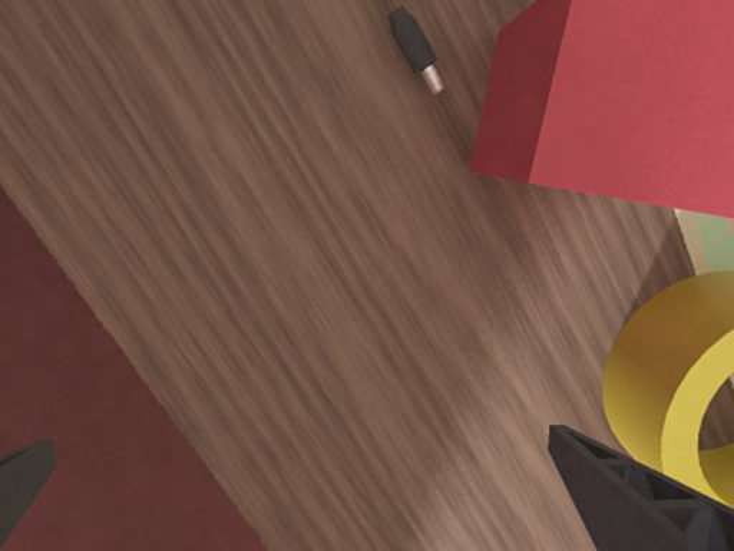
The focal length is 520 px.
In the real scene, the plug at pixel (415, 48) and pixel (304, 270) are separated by 10 centimeters, point to point.
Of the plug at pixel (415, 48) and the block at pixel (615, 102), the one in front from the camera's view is the block.
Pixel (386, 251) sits 23 centimeters from the camera.
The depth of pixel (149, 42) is 21 centimeters.
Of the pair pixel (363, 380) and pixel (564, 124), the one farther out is pixel (363, 380).
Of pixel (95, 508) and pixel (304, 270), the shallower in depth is pixel (304, 270).
